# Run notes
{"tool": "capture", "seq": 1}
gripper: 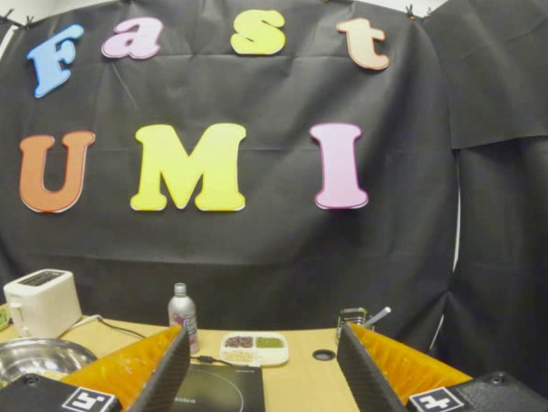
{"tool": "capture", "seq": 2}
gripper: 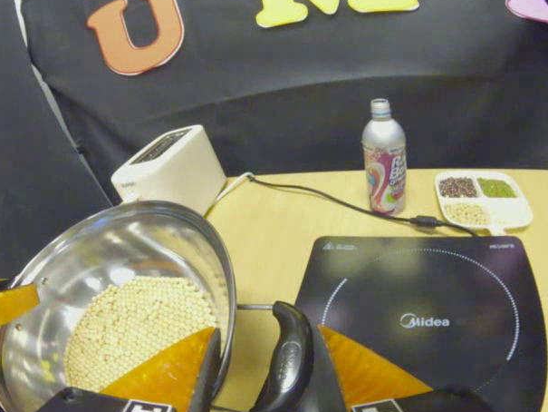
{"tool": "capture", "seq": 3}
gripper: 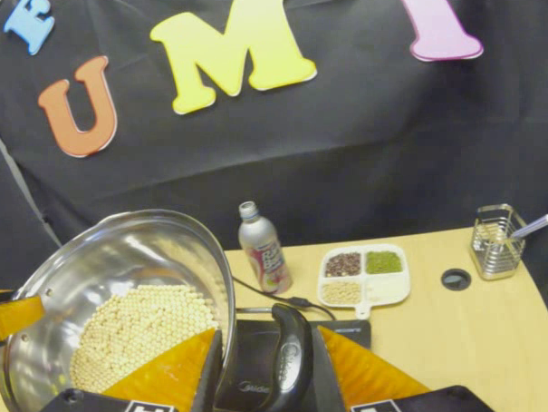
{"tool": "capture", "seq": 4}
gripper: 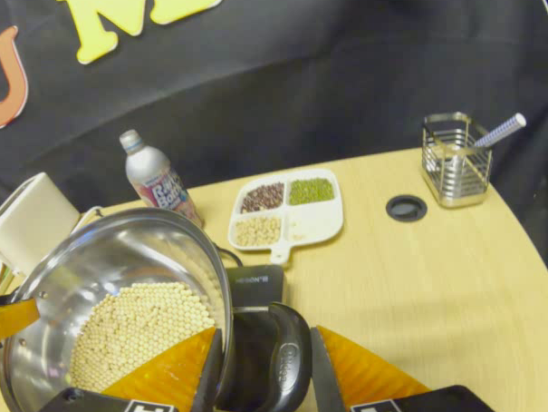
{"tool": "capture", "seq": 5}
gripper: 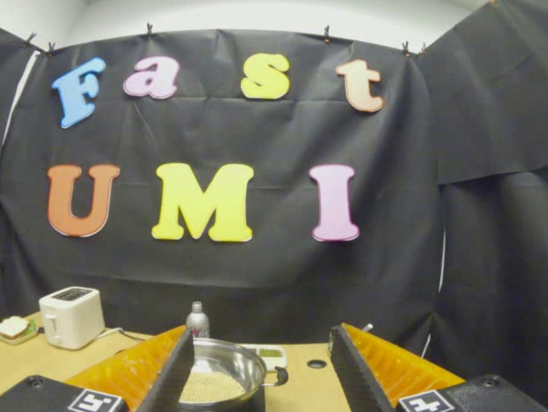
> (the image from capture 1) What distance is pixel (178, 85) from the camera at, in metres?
0.900 m
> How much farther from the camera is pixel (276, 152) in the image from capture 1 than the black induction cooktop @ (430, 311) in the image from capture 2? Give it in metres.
0.673 m
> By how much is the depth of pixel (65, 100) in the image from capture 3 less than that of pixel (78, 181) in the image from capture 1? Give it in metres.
0.142 m
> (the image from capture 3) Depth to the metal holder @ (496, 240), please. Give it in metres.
0.352 m
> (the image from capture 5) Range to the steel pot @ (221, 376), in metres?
0.532 m
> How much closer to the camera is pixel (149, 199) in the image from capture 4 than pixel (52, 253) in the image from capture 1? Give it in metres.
0.399 m
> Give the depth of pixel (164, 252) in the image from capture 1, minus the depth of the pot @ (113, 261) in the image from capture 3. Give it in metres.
0.594 m
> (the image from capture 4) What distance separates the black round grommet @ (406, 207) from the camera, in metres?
0.357 m
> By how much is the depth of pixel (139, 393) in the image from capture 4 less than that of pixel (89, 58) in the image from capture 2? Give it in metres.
0.555 m
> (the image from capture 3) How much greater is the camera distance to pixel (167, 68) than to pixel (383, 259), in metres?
0.123 m
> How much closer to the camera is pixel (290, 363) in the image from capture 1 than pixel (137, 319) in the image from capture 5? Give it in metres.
0.378 m
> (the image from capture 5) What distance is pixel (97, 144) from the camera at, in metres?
0.984 m
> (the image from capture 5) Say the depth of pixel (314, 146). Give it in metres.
1.102 m
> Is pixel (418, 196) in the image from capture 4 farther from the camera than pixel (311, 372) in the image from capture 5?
no
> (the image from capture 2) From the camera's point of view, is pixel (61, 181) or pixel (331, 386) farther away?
pixel (61, 181)
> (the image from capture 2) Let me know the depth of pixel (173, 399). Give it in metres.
0.072 m
